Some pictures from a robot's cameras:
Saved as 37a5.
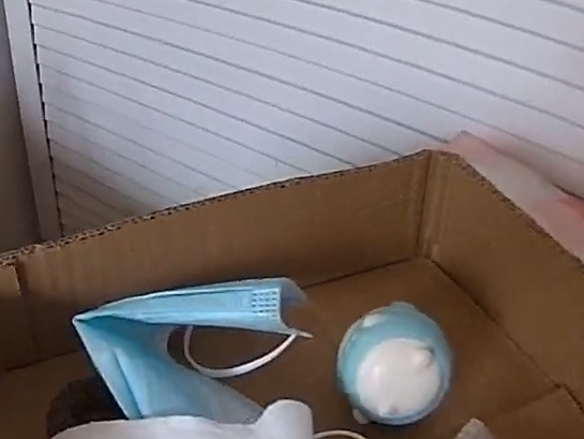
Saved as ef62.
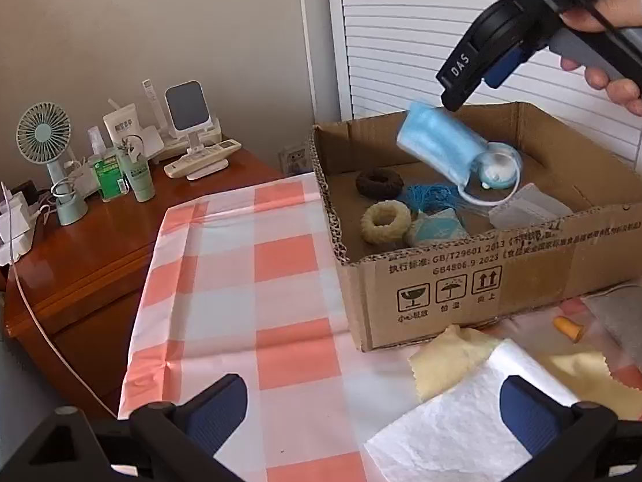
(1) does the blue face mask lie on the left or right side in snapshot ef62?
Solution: right
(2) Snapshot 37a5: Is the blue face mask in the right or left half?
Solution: left
